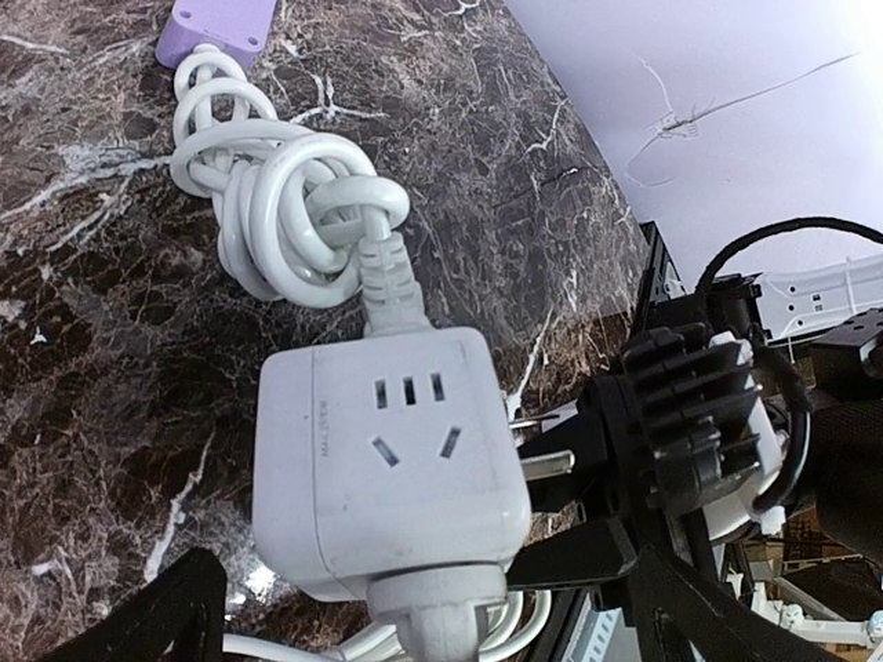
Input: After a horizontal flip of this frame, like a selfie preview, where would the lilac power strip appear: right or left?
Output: right
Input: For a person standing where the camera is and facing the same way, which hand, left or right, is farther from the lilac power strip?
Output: right
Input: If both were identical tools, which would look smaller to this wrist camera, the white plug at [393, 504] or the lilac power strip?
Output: the lilac power strip
